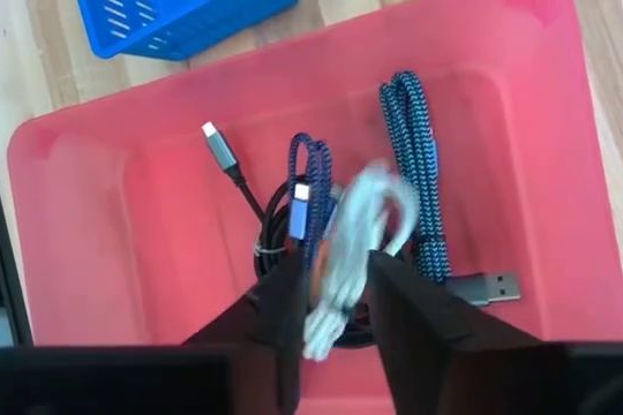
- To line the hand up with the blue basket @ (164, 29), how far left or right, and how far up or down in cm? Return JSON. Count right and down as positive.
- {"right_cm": -8.0, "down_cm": -7.1}
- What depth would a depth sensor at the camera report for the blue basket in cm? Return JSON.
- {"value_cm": 18.0}
